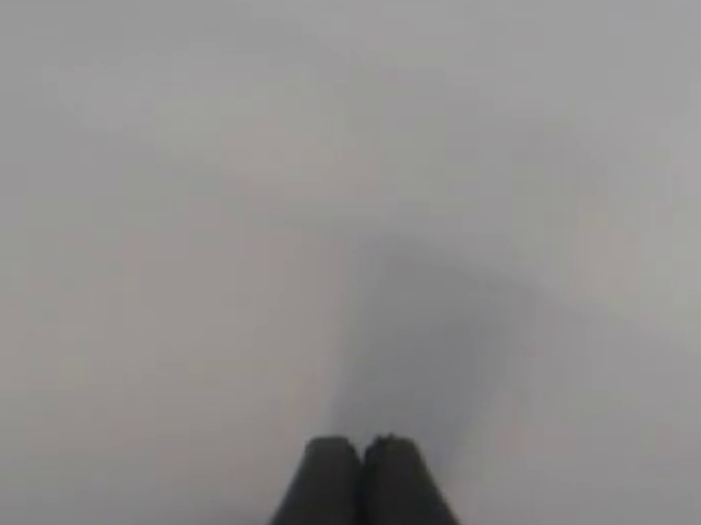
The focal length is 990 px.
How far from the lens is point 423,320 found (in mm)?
138

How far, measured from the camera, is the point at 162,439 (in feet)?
0.411

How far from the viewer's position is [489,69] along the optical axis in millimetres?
150

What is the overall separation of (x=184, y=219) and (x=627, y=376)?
66 millimetres

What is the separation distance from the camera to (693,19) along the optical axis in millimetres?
161

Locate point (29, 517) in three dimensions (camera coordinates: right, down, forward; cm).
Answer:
(-3.8, 3.0, 11.9)

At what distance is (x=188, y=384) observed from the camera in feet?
0.419

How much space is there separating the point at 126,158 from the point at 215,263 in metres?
0.018

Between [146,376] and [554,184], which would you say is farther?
[554,184]

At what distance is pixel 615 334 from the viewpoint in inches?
5.68

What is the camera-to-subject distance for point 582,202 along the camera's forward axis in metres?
0.148

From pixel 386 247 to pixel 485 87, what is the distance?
1.19 inches

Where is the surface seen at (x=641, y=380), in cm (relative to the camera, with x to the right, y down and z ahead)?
(4.2, 1.7, 14.4)

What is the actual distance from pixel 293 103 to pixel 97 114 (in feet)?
0.089

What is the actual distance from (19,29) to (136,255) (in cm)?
3.5

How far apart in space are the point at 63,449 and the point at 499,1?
0.300 ft

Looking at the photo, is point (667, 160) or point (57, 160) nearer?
point (57, 160)

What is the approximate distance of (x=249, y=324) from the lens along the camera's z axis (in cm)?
13.2

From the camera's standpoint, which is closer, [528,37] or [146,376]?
[146,376]

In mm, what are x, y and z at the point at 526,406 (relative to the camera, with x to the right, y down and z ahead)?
(24, 20, 138)

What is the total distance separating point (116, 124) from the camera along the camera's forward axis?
0.439 ft
